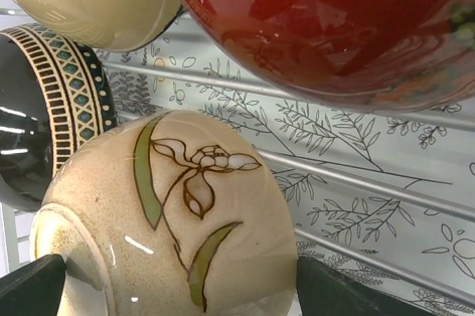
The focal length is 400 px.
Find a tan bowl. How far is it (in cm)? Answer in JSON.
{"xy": [90, 3], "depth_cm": 14.3}
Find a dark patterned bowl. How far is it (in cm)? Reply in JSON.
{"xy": [19, 113], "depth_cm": 18.3}
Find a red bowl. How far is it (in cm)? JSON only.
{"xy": [351, 23], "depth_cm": 6.8}
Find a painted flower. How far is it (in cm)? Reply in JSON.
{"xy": [171, 245], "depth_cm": 11.8}
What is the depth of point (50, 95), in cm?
18.3
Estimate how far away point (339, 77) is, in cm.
8.2
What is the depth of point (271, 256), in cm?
13.1
